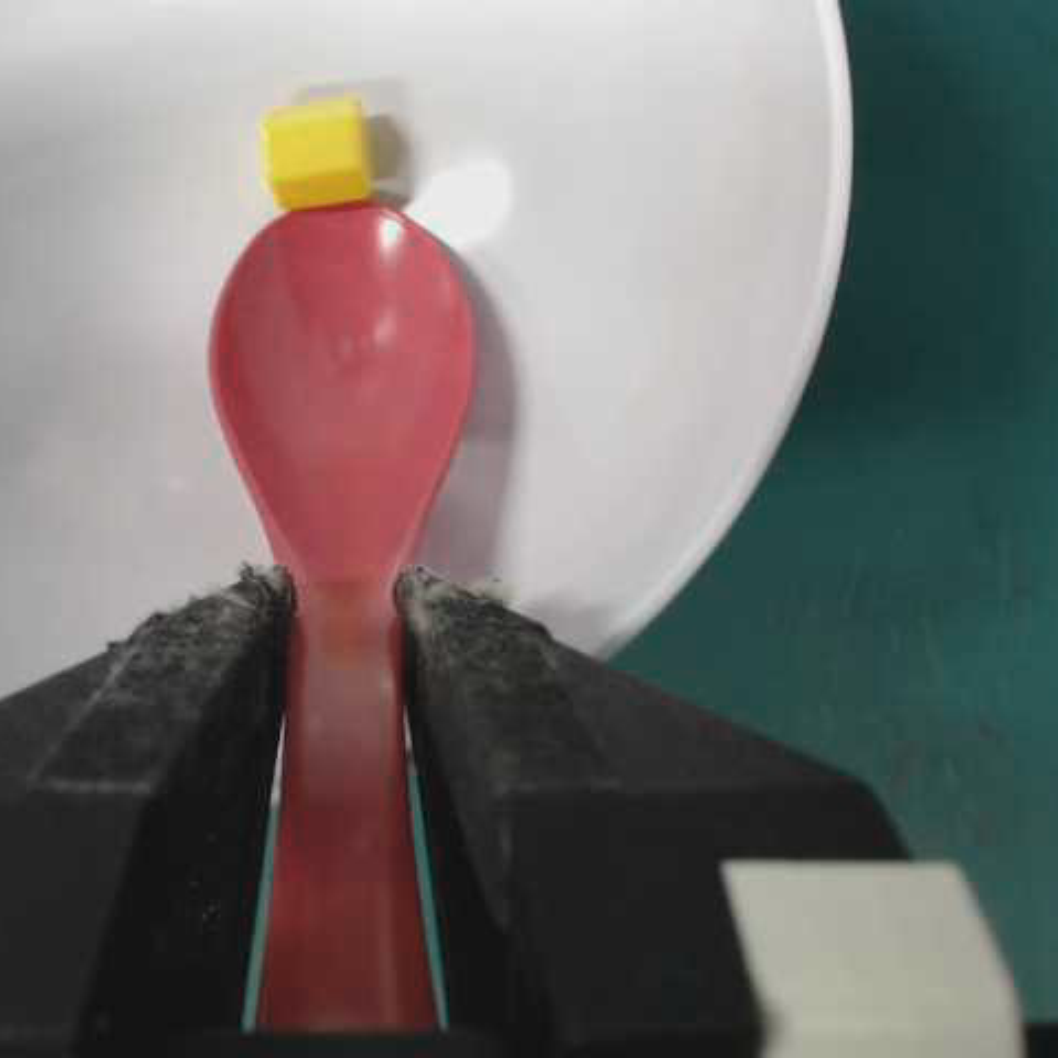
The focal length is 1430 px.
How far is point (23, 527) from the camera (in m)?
0.211
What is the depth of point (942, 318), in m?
0.230
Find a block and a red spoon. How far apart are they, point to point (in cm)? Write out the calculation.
Block: at (314, 142), depth ≈ 21.3 cm
Red spoon: at (342, 325), depth ≈ 20.3 cm
Difference in the image plane ≈ 2.9 cm
Depth difference = 21.3 - 20.3 = 1.0 cm
Total distance = √(difference in the image plane² + depth difference²) = √(2.9² + 1.0²) = 3.1 cm
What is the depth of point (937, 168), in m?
0.230
